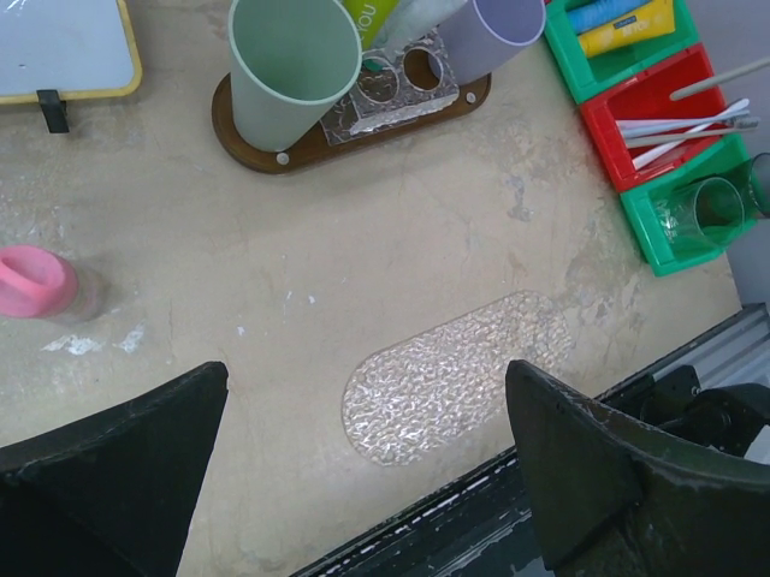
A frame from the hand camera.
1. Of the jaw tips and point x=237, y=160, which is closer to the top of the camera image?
Point x=237, y=160
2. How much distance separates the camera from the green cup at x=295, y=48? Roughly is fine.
About 36 cm
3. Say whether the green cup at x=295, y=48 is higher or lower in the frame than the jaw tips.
Higher
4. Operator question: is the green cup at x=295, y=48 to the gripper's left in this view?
Yes
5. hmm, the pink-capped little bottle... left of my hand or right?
Left
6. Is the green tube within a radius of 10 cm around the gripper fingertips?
No
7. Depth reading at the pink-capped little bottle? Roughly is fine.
About 26 cm
